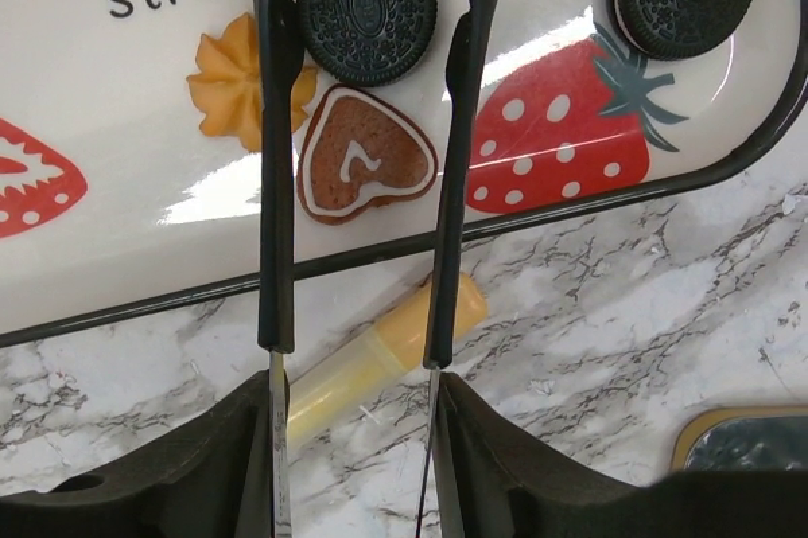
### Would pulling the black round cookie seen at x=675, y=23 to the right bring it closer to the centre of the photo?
no

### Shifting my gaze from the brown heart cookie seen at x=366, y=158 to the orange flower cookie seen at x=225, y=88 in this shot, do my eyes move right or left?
left

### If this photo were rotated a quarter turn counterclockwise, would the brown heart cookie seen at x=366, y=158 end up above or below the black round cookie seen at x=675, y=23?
below

